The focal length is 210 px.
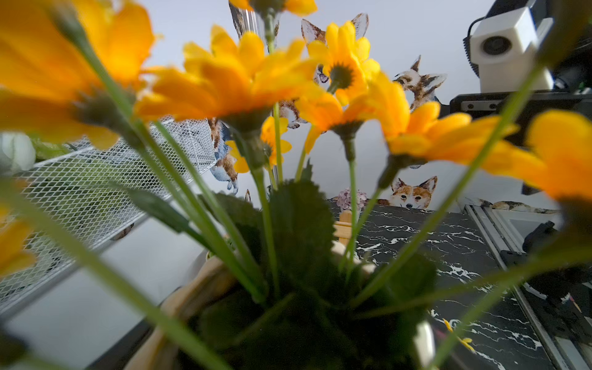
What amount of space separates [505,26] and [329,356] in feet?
0.84

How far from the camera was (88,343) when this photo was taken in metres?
0.34

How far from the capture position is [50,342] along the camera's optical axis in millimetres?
298

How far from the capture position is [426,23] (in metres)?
0.57

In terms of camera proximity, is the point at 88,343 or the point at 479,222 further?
the point at 479,222

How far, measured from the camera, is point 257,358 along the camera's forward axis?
0.06 meters

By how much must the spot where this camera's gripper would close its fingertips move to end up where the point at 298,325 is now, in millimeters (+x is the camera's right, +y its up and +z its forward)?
(3, 5, -26)

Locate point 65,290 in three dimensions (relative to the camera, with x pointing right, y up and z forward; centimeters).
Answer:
(-33.8, -15.5, 31.1)

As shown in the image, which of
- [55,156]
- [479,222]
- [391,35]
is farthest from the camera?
[479,222]

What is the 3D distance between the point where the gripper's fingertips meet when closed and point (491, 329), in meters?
0.56

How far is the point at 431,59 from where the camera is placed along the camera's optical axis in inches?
23.44

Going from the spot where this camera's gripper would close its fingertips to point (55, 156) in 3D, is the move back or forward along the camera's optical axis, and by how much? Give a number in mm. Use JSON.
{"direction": "forward", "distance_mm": 105}

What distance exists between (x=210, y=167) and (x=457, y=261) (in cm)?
71.0

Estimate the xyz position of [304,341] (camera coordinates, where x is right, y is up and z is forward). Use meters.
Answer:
(0.005, -0.047, 0.064)

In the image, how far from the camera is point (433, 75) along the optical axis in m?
0.61

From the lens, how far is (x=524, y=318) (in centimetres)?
42.2

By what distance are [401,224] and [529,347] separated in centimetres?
35.3

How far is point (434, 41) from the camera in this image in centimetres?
57.7

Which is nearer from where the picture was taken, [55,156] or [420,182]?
[55,156]

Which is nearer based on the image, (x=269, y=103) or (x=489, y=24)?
(x=269, y=103)

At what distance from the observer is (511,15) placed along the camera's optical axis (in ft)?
0.54

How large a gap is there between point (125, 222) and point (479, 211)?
95.6 cm

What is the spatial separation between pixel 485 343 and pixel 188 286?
22.83 inches

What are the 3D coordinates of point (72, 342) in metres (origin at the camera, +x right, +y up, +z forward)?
(-0.339, -0.237, 0.322)

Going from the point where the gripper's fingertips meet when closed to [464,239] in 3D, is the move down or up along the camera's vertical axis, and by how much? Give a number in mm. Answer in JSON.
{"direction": "down", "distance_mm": 111}

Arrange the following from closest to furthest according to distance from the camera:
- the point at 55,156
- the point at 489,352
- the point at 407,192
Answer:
1. the point at 55,156
2. the point at 489,352
3. the point at 407,192

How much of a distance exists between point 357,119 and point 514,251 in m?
0.76
